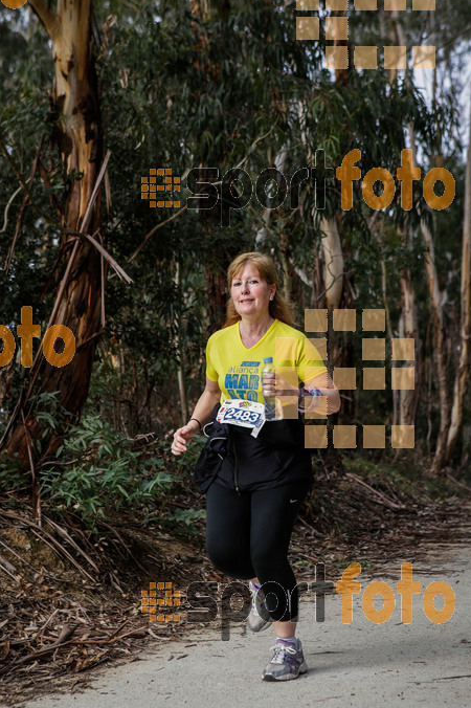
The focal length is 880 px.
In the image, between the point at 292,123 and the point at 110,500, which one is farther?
the point at 292,123

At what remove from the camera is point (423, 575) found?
19.9ft

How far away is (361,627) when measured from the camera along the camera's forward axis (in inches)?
178

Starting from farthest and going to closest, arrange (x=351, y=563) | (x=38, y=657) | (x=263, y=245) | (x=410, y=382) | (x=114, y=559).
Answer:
(x=410, y=382), (x=263, y=245), (x=351, y=563), (x=114, y=559), (x=38, y=657)

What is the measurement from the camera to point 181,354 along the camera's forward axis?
7443 mm

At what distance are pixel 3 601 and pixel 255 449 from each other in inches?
68.5

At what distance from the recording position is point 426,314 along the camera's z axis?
23.8 metres

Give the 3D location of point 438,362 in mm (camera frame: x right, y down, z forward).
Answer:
(4413, 193, 19249)

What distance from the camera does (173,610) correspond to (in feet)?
16.2

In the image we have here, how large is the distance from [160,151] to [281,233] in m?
1.35

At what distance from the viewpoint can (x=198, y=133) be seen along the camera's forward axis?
28.8ft

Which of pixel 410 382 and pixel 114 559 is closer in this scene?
pixel 114 559

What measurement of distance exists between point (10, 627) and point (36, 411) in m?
1.77

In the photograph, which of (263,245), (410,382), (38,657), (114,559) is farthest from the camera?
(410,382)

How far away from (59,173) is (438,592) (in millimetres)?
3939

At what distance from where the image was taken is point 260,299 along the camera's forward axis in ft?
12.5

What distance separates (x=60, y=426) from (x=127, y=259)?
1940 mm

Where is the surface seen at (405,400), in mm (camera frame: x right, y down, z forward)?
(3751, 1026, 19492)

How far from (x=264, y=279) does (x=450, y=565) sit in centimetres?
360

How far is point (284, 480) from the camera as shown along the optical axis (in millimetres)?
3665

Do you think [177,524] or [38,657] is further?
[177,524]

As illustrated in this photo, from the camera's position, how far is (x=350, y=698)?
3.30 metres

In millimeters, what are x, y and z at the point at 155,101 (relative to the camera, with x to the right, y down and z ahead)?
(-806, -2546, 8827)
